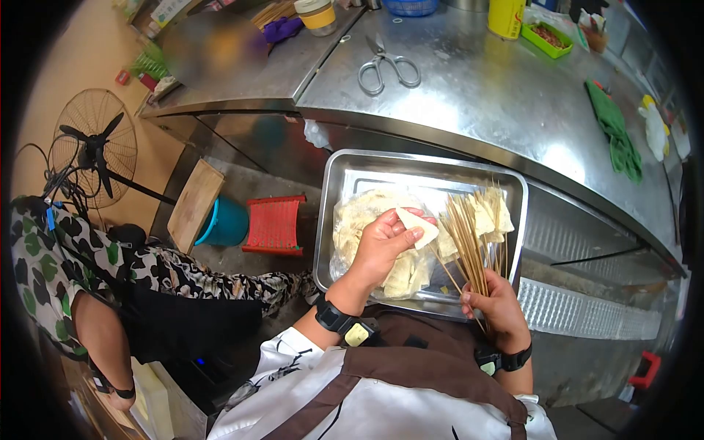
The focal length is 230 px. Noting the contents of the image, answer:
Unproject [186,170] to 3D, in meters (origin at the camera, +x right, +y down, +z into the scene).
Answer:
(-1.347, -0.342, 1.427)

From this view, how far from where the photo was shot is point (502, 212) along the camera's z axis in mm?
322

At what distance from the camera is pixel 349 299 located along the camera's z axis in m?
0.296

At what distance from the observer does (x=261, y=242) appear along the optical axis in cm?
91.2

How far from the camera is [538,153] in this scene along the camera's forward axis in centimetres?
25.8

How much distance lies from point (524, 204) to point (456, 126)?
0.189 metres

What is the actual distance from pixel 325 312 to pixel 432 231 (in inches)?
7.48

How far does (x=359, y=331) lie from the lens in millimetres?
283

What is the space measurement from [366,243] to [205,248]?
5.372 feet

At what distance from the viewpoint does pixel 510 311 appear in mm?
249

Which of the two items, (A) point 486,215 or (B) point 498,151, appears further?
(B) point 498,151

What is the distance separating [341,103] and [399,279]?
345 millimetres

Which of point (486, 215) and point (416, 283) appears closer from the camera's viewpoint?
point (486, 215)

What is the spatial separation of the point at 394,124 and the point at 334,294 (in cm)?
40.8

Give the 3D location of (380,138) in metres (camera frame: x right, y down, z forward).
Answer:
(0.065, -0.186, 0.542)

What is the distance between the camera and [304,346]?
292mm

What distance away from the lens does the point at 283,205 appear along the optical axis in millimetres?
919

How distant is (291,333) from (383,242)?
0.206 metres

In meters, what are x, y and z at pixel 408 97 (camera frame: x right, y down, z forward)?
(0.093, -0.196, 0.341)

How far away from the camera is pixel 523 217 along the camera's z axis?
12.57 inches
